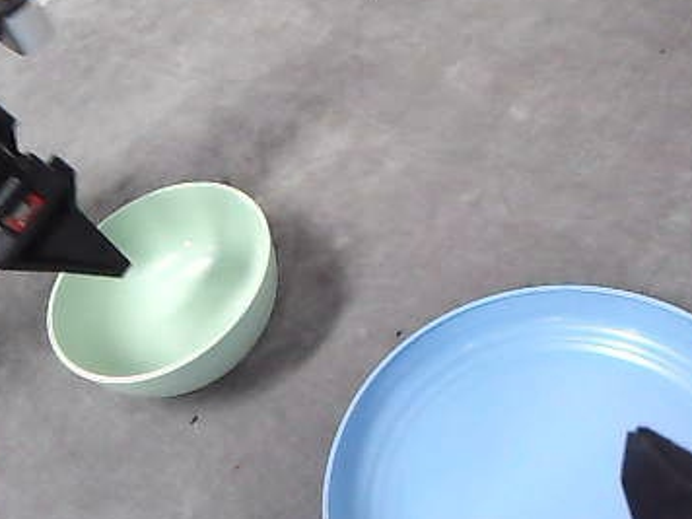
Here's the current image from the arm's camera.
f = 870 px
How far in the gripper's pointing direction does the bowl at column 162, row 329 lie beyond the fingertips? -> 37.3 centimeters.
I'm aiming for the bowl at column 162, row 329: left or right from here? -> Left.
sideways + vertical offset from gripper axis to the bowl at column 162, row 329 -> 8.4 centimeters to the left, 16.6 centimeters down.
